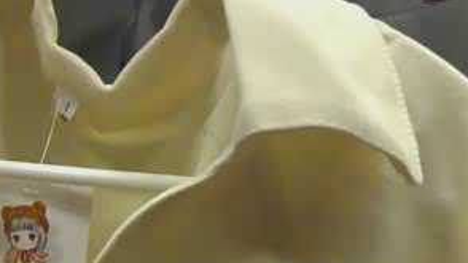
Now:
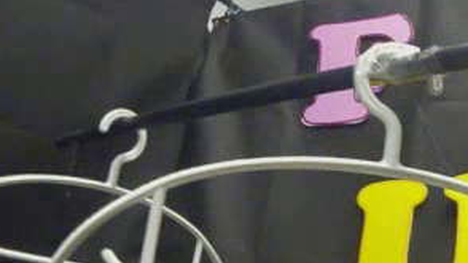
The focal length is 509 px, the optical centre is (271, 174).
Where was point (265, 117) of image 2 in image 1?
hidden
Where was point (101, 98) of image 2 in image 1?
hidden
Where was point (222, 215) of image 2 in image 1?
hidden
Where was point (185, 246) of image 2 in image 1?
hidden
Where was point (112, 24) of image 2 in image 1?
out of view
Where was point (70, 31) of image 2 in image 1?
out of view
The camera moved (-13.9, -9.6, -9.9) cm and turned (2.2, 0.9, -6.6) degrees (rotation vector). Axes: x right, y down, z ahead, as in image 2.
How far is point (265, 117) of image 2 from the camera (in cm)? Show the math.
In image 1: hidden, so can't triangulate
Depth ≈ 123.3 cm
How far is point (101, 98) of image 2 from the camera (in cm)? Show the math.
In image 1: hidden, so can't triangulate
Depth ≈ 114.5 cm
